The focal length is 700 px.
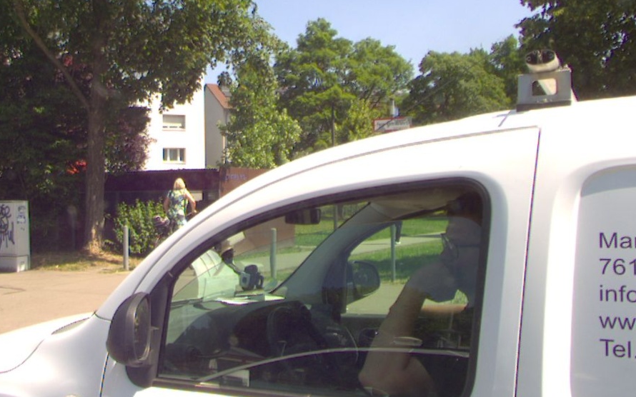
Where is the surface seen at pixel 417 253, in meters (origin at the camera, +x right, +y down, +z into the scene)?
(0.23, 0.13, 1.78)

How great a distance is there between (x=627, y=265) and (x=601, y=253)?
0.05 metres

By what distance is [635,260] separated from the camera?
161cm

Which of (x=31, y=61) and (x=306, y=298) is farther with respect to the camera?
(x=31, y=61)

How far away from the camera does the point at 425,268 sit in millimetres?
1882

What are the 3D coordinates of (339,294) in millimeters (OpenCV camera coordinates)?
(87, 437, 3405)

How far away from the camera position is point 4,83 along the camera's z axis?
1453cm

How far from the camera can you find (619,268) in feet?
5.25

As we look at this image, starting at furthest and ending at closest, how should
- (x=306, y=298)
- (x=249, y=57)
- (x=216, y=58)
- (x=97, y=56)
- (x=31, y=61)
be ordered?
1. (x=216, y=58)
2. (x=249, y=57)
3. (x=97, y=56)
4. (x=31, y=61)
5. (x=306, y=298)

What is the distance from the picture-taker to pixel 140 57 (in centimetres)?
1548

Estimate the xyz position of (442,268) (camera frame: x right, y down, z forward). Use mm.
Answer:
(304, 172, 1894)

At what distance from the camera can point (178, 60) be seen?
14530 mm

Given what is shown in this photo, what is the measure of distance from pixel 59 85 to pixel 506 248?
16232 millimetres

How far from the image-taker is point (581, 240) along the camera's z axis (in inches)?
65.3

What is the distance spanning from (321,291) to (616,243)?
6.24 ft

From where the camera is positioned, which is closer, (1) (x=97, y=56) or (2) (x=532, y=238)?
(2) (x=532, y=238)

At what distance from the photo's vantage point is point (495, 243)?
1.69m

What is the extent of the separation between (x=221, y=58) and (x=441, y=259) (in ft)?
59.0

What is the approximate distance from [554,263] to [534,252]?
0.07m

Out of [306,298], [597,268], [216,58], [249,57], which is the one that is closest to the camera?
[597,268]

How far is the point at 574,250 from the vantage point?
1.66m

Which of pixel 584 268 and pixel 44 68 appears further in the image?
pixel 44 68

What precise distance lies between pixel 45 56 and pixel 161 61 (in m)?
2.92
